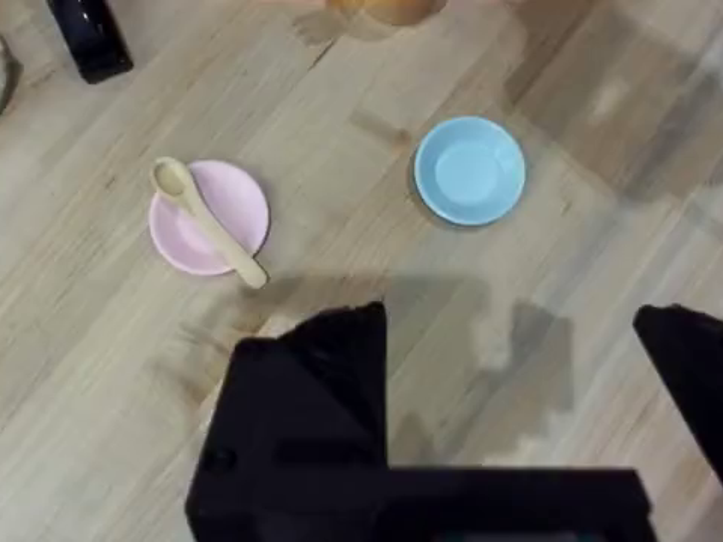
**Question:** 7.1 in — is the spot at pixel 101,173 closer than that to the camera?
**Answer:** no

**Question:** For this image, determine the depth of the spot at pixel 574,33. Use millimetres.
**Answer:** 413 mm

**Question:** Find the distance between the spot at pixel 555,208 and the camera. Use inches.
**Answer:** 15.6 in

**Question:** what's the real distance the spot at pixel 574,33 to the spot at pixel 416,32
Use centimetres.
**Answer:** 12.1 cm

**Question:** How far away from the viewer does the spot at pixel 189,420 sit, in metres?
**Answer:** 0.372 m

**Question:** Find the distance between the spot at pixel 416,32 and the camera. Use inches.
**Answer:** 16.1 in

